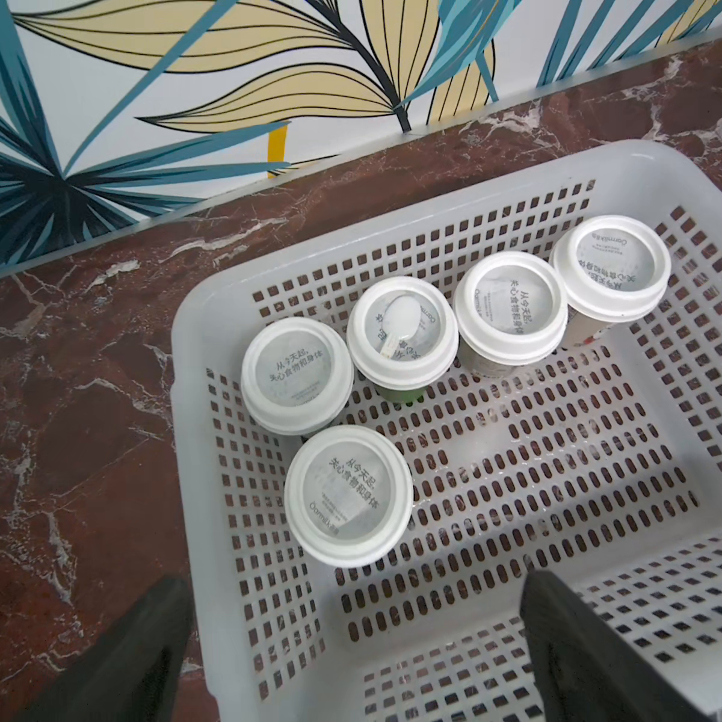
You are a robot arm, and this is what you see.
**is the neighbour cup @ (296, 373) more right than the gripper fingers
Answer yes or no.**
no

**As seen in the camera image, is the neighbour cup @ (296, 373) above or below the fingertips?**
above

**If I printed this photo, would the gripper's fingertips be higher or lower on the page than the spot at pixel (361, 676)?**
higher

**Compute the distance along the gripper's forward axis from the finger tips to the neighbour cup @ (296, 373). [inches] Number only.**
6.2

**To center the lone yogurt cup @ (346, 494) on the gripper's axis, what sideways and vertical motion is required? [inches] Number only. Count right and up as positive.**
-0.2, -3.1

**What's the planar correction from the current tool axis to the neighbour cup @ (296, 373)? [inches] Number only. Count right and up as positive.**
-1.4, -1.3

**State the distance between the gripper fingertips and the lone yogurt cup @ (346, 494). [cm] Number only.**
13.5

